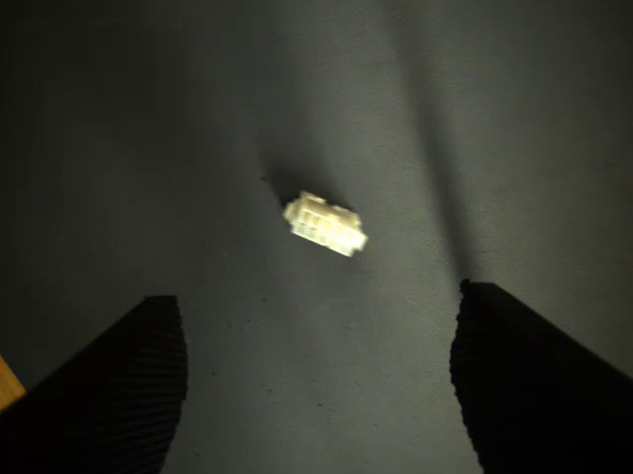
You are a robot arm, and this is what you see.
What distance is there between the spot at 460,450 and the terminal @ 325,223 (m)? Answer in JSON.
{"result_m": 0.128}
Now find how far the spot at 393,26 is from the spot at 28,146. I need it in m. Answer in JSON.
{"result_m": 0.132}
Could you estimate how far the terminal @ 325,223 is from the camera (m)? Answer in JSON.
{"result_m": 0.215}
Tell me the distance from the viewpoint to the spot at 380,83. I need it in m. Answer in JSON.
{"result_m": 0.209}
